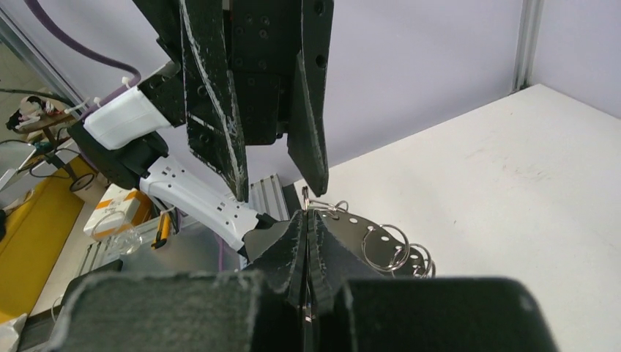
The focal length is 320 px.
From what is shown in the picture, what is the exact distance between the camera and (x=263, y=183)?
862 mm

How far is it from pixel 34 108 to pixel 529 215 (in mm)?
2870

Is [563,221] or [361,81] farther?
[361,81]

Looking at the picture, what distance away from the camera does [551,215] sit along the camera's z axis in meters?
0.551

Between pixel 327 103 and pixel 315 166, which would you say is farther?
pixel 327 103

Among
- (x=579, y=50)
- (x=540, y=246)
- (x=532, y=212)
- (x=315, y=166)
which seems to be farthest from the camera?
(x=579, y=50)

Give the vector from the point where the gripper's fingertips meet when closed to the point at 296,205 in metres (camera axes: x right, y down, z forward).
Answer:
(-0.033, 0.047, 0.613)

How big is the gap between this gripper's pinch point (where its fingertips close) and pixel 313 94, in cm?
7.4

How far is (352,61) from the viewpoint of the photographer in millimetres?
724

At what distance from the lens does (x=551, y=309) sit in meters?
0.451

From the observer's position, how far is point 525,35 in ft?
2.536

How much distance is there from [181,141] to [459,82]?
722 millimetres

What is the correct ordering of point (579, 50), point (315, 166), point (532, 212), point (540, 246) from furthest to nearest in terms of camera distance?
1. point (579, 50)
2. point (532, 212)
3. point (540, 246)
4. point (315, 166)

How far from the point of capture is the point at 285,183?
880 mm

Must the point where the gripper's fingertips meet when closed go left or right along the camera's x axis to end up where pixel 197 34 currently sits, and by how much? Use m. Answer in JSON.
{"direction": "left", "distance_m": 0.059}

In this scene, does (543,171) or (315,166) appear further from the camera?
(543,171)

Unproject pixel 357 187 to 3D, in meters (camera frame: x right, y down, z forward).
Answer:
(0.110, 0.020, 0.746)

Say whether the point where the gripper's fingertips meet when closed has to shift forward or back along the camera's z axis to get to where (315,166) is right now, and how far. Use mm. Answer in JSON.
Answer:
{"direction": "forward", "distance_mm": 20}

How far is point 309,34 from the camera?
18.8cm

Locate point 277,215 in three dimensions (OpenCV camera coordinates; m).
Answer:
(-0.079, 0.087, 0.757)

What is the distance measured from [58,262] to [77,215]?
1.468 ft

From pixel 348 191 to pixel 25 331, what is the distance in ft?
7.241

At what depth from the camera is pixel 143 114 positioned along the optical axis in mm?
368

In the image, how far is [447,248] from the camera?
1.856ft

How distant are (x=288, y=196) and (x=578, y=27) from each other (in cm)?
74.1

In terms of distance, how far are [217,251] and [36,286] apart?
2.021m

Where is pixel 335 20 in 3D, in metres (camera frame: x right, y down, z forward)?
(0.052, -0.332, 0.662)
